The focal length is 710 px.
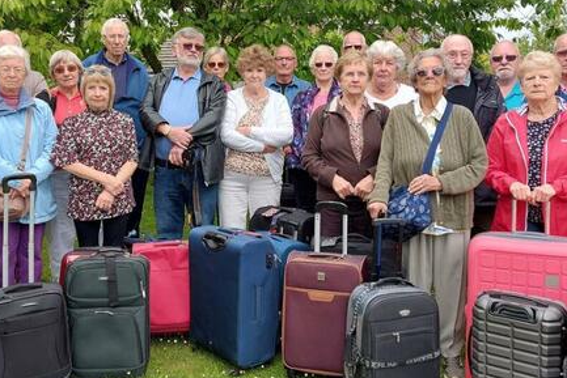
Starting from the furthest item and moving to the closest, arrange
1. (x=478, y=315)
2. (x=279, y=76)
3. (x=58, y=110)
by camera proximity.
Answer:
(x=279, y=76)
(x=58, y=110)
(x=478, y=315)

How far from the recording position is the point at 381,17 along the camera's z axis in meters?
8.09

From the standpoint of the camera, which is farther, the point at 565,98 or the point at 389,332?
the point at 565,98

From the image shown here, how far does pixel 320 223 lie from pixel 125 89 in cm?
225

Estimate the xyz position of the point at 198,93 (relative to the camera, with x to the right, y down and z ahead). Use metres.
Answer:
(-0.67, -0.75, 5.60)

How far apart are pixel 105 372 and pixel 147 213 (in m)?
6.60

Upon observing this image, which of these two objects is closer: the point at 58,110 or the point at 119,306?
the point at 119,306

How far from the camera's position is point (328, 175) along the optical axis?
4877 millimetres

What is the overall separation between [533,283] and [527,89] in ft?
3.97

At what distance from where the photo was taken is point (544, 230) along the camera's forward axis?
449 centimetres

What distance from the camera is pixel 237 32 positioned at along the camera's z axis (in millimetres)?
8101

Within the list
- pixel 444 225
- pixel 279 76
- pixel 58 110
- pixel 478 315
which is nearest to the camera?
pixel 478 315

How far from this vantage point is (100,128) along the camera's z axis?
493 centimetres

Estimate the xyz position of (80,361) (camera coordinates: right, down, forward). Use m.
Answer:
(-1.24, 1.06, 4.25)

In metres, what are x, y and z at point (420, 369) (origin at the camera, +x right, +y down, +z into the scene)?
(0.78, 1.02, 4.01)

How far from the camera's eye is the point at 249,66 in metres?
5.42

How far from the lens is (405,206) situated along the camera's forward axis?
4.51 meters

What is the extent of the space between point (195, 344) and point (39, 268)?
1.26 m

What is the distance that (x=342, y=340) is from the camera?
422 centimetres

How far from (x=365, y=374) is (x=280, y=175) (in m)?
2.13

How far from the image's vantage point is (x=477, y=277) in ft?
13.5

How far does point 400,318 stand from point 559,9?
815 cm

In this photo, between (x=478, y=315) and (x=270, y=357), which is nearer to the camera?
(x=478, y=315)
